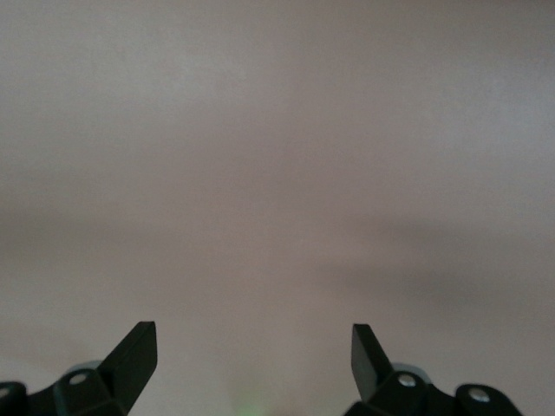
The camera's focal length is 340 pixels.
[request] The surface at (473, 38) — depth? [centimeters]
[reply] 47.6 centimeters
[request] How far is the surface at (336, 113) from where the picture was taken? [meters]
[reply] 0.511 meters
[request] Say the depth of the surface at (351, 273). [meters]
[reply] 0.567 meters
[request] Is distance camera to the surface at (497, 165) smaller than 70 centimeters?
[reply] yes
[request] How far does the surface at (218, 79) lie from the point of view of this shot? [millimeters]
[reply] 509 millimeters
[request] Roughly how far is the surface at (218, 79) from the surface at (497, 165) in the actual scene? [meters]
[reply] 0.448 meters
